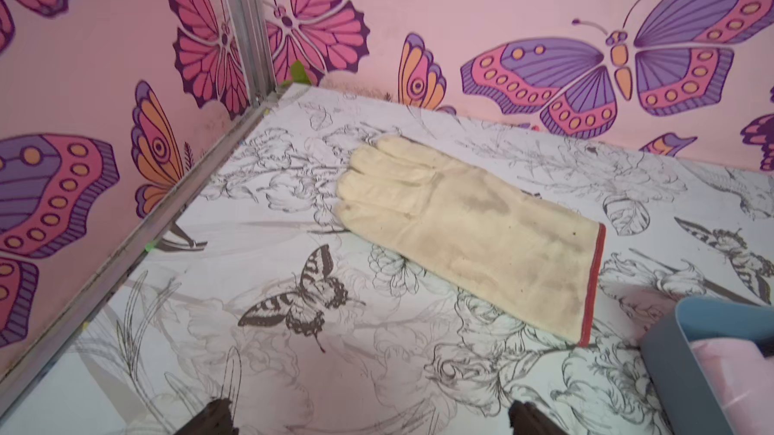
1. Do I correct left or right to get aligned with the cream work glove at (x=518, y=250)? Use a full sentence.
Relative to the gripper, the cream work glove is on the right.
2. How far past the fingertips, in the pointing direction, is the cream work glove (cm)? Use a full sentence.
The cream work glove lies ahead of the gripper tips, along the gripper axis, by 16.4 cm.
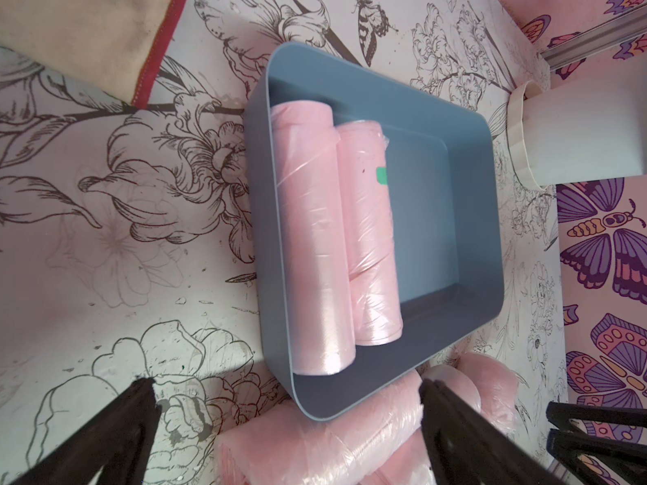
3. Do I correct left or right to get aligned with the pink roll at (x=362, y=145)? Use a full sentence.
Relative to the gripper, the pink roll at (x=362, y=145) is on the right.
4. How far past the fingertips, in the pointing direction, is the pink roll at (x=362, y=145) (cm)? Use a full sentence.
The pink roll at (x=362, y=145) lies ahead of the gripper tips, along the gripper axis, by 10.3 cm.
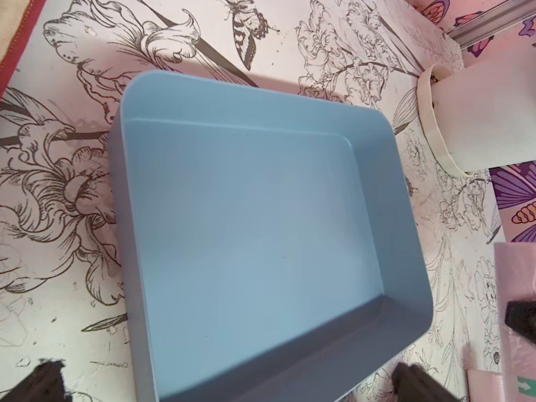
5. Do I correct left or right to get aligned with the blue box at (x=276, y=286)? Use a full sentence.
Relative to the gripper, the blue box is on the right.
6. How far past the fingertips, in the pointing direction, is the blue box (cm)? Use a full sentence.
The blue box lies ahead of the gripper tips, along the gripper axis, by 12.7 cm.
